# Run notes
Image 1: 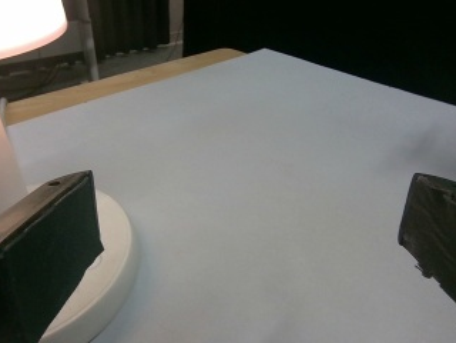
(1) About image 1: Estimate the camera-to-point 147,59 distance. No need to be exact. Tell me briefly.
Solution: About 2006 millimeters from the camera.
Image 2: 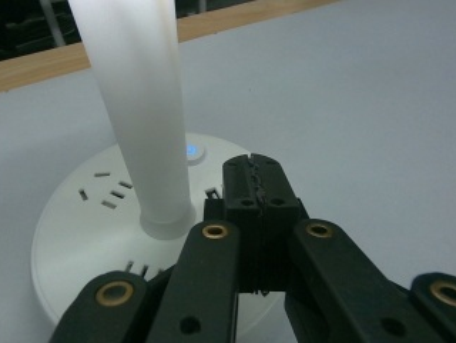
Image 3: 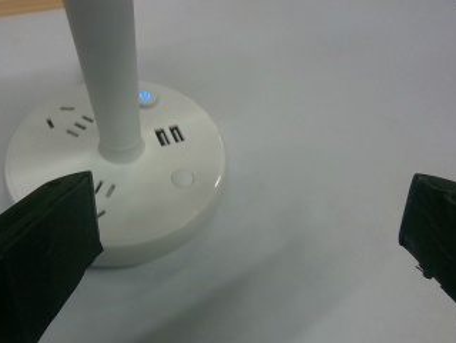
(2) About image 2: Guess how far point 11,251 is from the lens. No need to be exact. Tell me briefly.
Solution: 153 millimeters, roughly.
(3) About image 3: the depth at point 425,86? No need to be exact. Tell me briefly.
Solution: Close to 313 millimeters.
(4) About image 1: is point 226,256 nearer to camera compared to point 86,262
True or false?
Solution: false
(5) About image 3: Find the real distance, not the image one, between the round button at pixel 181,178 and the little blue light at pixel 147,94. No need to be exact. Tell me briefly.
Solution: About 64 millimeters, straight-line.
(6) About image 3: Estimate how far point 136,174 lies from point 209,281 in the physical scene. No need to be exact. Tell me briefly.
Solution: It's about 68 millimeters.
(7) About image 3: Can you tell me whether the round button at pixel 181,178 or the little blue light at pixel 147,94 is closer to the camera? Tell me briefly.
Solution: It looks like the round button is nearer.
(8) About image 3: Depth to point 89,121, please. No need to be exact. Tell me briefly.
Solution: 174 millimeters from the camera.
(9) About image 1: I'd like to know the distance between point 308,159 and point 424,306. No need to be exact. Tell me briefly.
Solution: It's about 163 millimeters.
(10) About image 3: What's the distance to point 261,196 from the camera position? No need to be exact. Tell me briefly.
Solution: Maybe 201 millimeters.
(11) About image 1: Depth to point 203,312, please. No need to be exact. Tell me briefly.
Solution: The depth is 180 millimeters.
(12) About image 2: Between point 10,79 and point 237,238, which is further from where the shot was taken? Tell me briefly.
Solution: Point 10,79 is deeper.
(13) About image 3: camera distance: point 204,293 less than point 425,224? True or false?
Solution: false
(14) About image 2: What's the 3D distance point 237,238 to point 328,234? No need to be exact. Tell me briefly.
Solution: approx 22 millimeters
